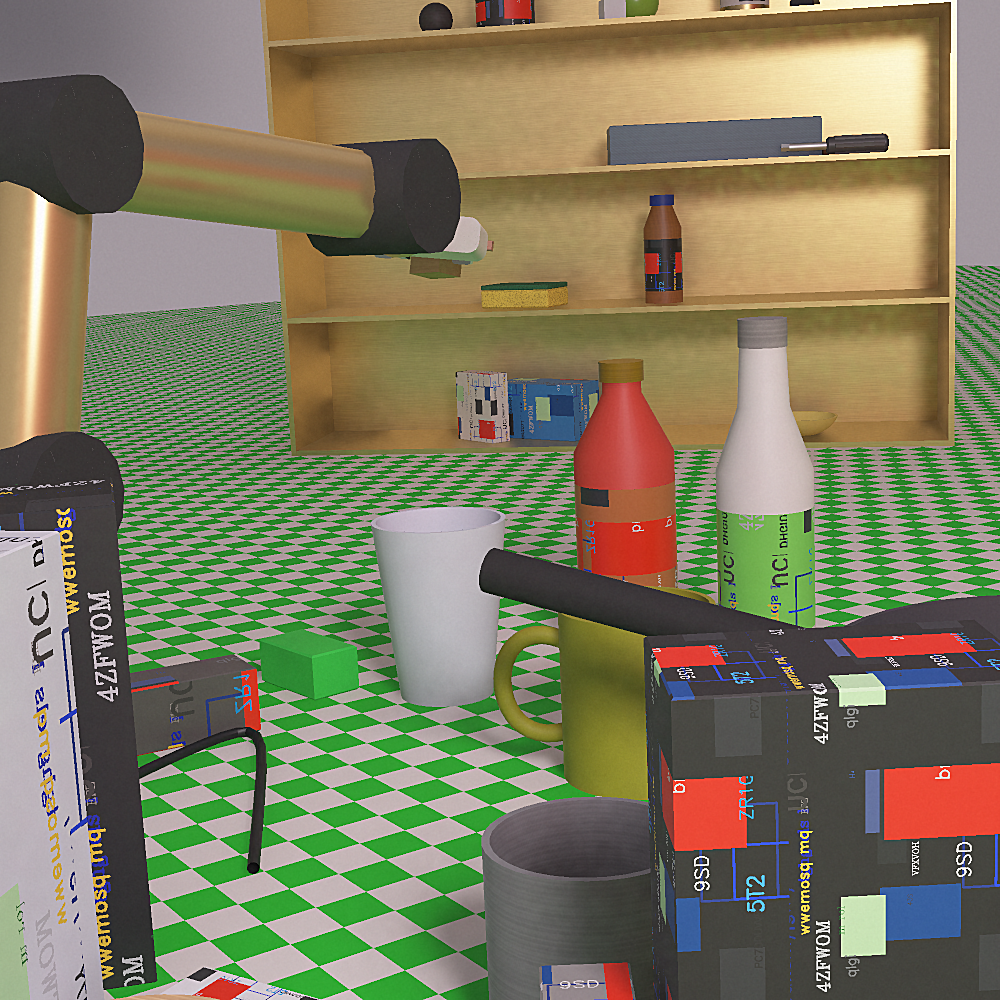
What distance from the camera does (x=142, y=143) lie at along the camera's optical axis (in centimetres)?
104.5

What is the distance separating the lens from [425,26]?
201.1 cm

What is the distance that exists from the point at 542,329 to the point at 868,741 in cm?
175.6

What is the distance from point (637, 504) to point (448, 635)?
0.159 metres

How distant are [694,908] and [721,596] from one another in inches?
23.01

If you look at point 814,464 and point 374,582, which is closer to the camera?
point 374,582

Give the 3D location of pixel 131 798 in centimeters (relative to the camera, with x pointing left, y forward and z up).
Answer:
(14.7, 64.5, -11.9)

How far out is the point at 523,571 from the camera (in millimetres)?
754

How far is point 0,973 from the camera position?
536 millimetres

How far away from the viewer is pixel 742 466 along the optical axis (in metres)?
0.975

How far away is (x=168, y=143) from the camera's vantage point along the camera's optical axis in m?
1.062

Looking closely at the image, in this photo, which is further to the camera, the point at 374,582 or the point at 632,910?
the point at 374,582

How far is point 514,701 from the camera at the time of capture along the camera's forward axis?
2.876 feet

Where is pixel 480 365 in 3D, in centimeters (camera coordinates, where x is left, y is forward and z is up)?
(2.6, 217.8, 18.2)

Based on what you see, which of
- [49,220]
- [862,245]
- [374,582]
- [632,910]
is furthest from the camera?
[862,245]

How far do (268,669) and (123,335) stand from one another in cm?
344.7

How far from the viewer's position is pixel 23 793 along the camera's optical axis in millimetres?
551
